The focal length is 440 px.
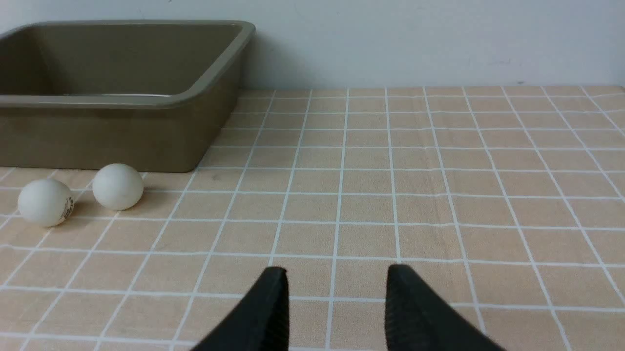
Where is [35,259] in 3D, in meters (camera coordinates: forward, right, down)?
(0.346, -0.223, 0.059)

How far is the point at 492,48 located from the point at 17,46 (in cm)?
57.8

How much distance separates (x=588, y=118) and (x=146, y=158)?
1.544 ft

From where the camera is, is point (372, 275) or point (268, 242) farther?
point (268, 242)

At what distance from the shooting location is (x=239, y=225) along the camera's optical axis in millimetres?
370

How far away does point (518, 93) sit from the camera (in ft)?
1.81

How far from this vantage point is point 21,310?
0.31 m

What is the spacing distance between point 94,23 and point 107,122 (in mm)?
237

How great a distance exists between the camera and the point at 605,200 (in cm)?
37.8

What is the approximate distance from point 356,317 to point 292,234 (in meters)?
0.09

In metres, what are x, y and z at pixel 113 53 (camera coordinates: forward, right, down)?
(0.564, -0.264, -0.165)

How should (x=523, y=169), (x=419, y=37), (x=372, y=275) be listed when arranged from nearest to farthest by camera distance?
(x=372, y=275) < (x=523, y=169) < (x=419, y=37)

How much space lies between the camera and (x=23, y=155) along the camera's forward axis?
0.44m

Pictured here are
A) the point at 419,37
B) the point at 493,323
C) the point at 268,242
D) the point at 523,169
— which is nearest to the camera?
the point at 493,323

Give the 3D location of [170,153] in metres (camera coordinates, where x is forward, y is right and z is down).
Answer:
(0.414, -0.142, -0.028)

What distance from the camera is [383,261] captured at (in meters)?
0.33

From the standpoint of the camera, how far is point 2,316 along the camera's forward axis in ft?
0.99

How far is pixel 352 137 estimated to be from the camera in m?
0.48

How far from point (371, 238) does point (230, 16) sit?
0.35 metres

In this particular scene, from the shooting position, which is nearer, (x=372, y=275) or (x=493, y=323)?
(x=493, y=323)

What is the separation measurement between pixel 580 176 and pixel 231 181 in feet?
1.06

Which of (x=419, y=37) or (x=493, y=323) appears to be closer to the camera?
(x=493, y=323)

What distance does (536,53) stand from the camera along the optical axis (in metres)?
0.55
